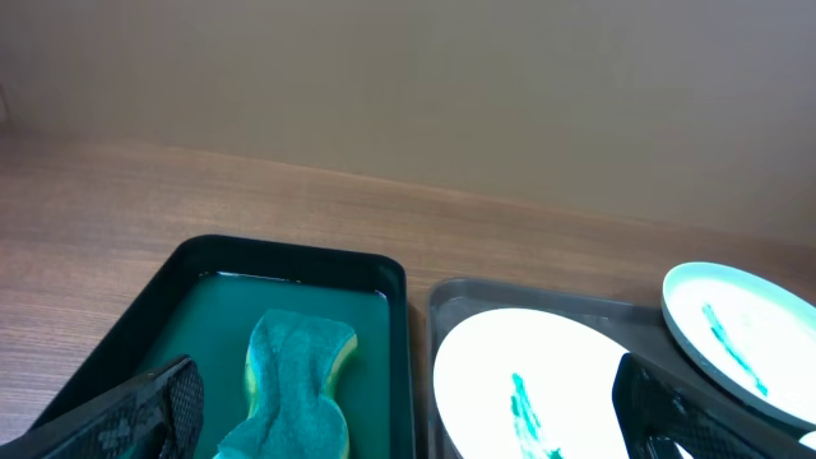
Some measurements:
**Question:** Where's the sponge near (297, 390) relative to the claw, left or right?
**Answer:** left

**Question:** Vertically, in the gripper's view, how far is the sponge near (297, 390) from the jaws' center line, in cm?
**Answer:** The sponge near (297, 390) is 12.3 centimetres down.

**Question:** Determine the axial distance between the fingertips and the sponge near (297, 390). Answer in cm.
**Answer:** The sponge near (297, 390) is 10.9 centimetres ahead.

